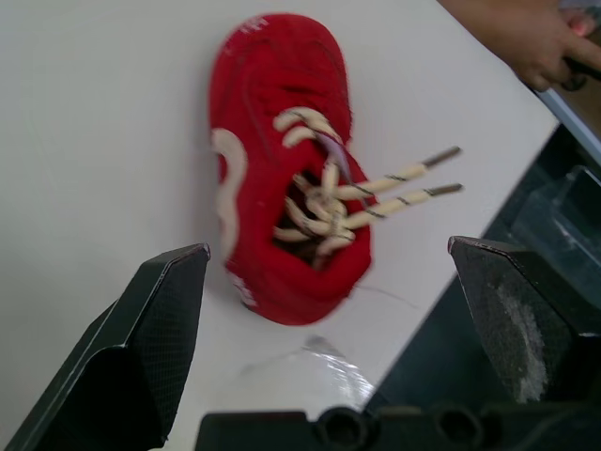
The red shoe at (281, 160) appears at a camera distance of 13.8 cm.
Measured from the camera, pixel (333, 239) is 14.1 cm away.
Of pixel (254, 248) and pixel (496, 61), nearest the camera position is pixel (254, 248).
The actual distance between pixel (287, 120) and pixel (333, 239) is close to 5.1 cm.
Of pixel (287, 120) and pixel (312, 377), the more distant from the viewpoint is pixel (312, 377).
